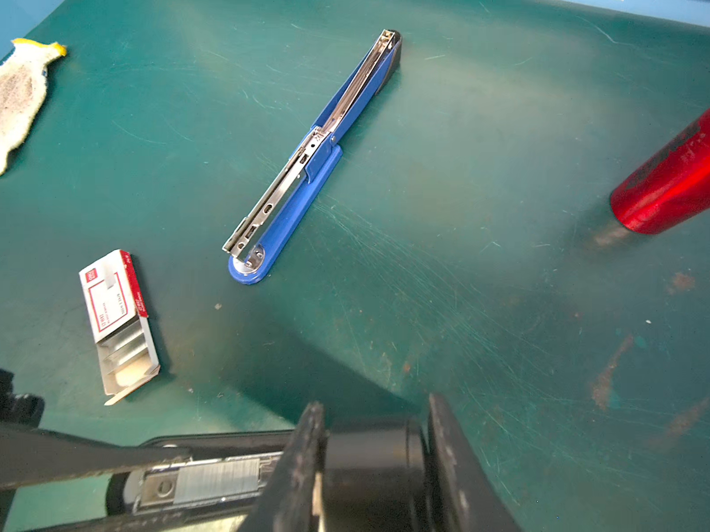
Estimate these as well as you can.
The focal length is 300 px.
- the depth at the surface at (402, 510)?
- 8.0 centimetres.
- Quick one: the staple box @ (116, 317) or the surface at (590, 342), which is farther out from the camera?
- The staple box @ (116, 317).
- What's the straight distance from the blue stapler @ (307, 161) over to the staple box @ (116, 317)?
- 20.5 centimetres.
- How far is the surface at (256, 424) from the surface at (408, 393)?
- 11.6 centimetres.
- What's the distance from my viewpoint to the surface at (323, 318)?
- 25.2 centimetres.
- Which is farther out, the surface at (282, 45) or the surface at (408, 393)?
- The surface at (282, 45).
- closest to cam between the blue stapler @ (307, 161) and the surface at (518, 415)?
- The surface at (518, 415).
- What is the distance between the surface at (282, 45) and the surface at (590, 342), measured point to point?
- 43.1 centimetres.
